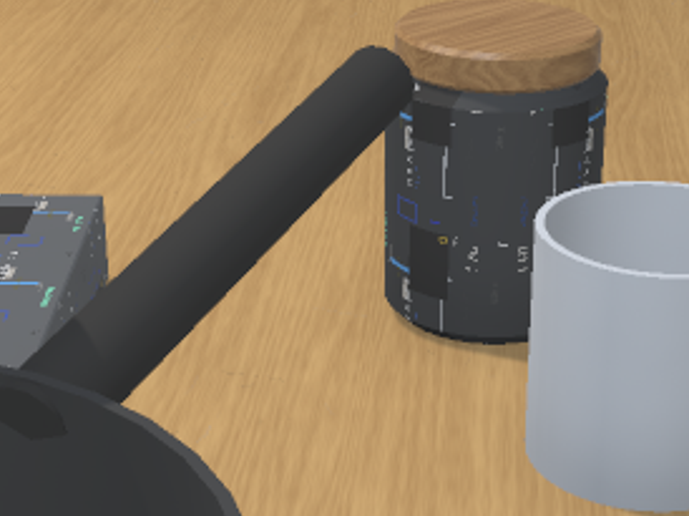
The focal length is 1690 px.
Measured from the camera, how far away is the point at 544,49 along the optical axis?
1.956 feet

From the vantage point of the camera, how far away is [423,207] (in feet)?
2.037

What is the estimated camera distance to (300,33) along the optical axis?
1.021 meters

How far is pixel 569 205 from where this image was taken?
558 mm

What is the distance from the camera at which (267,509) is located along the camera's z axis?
533mm

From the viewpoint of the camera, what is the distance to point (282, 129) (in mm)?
453

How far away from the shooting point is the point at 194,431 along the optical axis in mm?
579

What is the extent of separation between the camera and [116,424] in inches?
13.94
